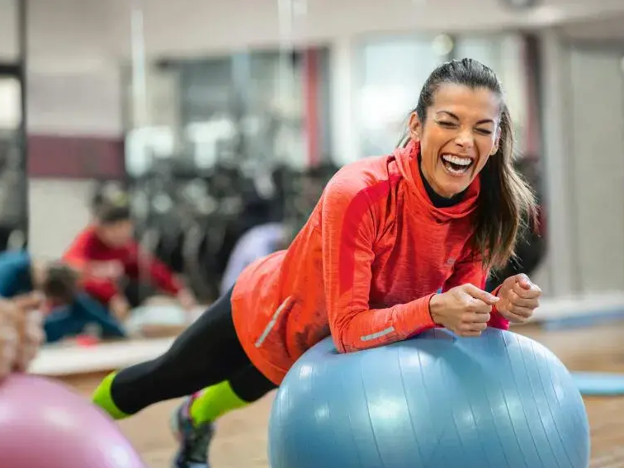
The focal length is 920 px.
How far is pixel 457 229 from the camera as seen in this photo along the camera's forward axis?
1.98 m

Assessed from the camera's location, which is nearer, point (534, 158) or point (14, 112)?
point (14, 112)

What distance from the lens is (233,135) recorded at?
7.60m

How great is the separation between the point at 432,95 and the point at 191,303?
494 cm

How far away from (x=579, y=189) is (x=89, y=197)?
5005mm

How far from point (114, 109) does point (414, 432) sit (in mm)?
5518

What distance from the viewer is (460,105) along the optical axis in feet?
6.02

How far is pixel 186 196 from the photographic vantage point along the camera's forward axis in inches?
286

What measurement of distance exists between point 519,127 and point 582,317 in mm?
1849

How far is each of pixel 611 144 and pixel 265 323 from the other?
7968 millimetres

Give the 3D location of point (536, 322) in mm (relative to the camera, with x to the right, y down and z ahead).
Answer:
(1852, 730, 7587)

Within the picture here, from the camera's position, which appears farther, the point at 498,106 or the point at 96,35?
the point at 96,35

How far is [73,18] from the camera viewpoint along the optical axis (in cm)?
657

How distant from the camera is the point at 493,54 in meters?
8.87

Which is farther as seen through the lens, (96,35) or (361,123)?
(361,123)

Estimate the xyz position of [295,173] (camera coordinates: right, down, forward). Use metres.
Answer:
(-0.14, -0.51, 7.74)

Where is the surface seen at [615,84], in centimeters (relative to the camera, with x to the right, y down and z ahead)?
(310, -153, 937)

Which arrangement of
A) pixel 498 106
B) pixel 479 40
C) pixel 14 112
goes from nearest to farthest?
pixel 498 106, pixel 14 112, pixel 479 40

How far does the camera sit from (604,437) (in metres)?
3.02

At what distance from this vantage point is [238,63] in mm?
7853

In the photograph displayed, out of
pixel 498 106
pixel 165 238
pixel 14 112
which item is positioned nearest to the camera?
pixel 498 106

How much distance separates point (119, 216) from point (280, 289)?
14.8ft

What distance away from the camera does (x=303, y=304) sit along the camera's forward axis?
2022 mm
